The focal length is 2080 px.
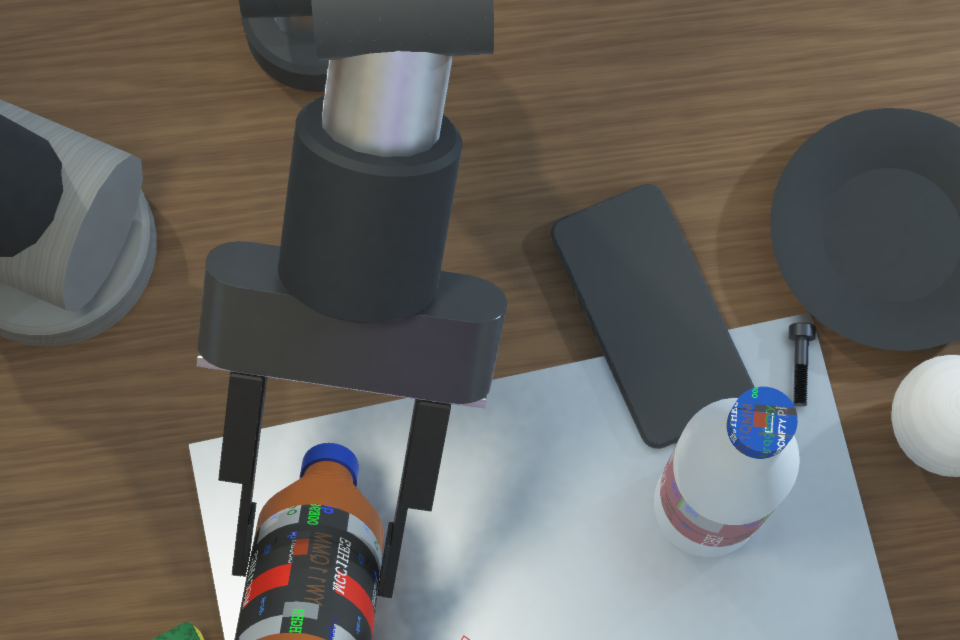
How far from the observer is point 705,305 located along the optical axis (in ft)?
3.869

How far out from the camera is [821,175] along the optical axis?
1.196 m

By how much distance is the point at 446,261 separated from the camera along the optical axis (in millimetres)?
1196

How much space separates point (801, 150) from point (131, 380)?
403mm

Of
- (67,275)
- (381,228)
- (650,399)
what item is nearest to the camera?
(381,228)

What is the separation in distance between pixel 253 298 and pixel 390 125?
10.9 cm

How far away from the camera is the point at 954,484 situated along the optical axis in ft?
3.821

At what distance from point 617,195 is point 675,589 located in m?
0.227

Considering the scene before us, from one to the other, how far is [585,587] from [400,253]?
0.336 m

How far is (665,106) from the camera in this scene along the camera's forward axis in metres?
1.220

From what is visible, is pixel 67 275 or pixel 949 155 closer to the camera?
pixel 67 275

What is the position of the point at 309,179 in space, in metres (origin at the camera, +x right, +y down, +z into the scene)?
(-0.071, -0.058, 0.865)

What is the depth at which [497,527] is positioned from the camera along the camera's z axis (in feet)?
3.792

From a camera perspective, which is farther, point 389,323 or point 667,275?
point 667,275

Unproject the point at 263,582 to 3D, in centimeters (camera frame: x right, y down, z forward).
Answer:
(-10.1, 12.3, 97.6)

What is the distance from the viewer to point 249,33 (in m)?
1.195

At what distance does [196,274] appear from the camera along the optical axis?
3.914 feet
